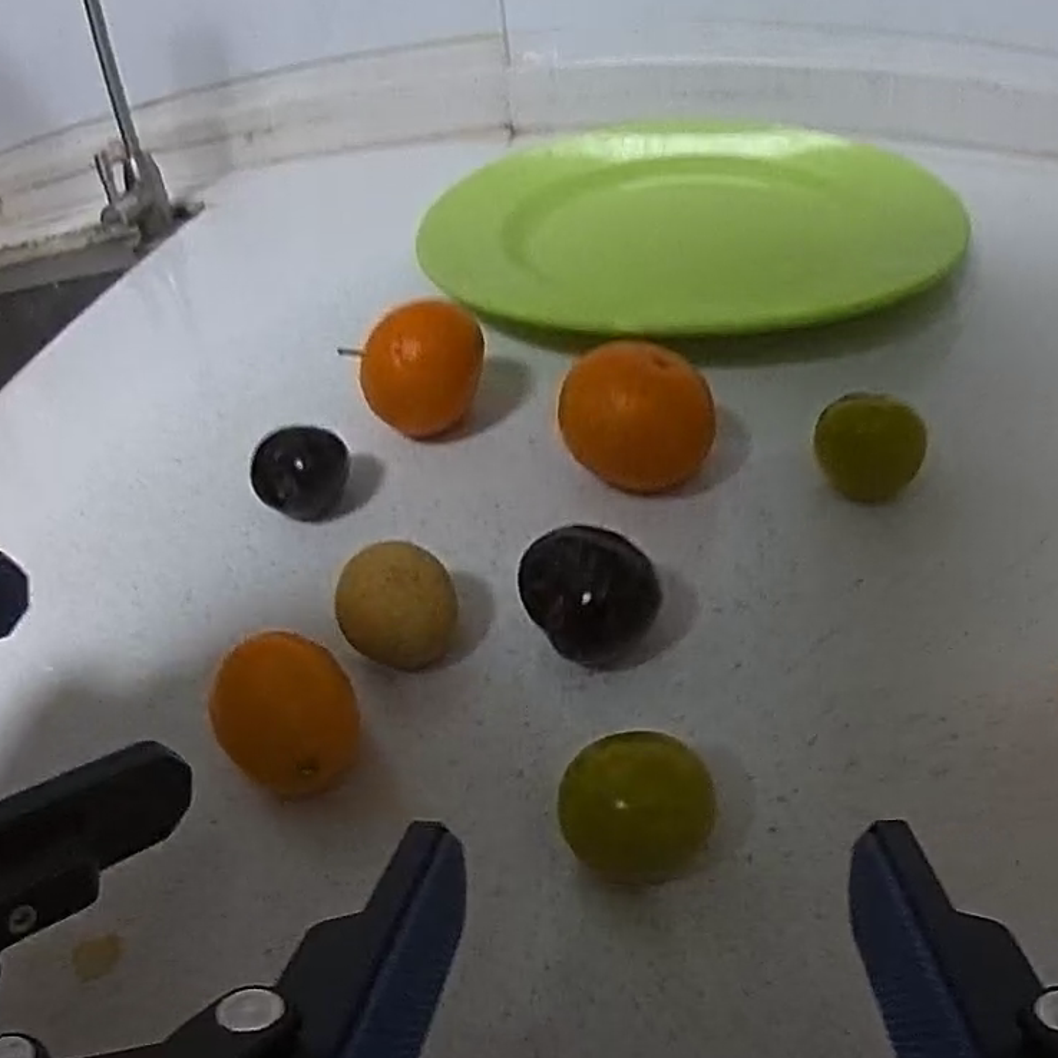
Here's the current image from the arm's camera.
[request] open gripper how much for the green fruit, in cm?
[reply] Around 2.8 centimetres.
